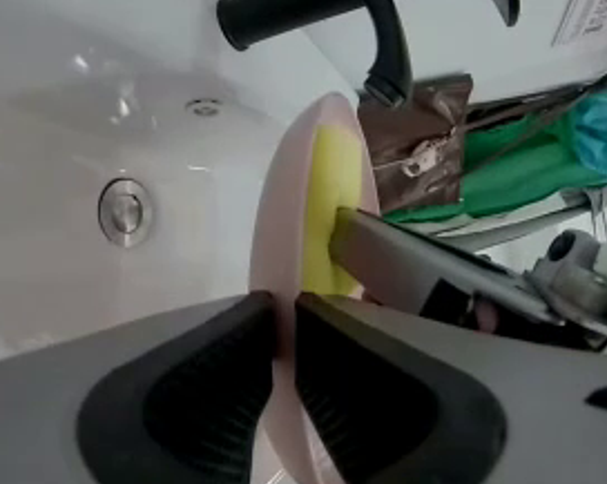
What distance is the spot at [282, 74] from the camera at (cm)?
Close to 30.1 cm.
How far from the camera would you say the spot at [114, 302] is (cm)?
About 26.6 cm from the camera.
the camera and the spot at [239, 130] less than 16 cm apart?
No.
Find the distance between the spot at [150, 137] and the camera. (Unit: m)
About 0.267 m.
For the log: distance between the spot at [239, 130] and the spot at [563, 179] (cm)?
82.9 cm
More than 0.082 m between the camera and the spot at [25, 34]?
Yes.
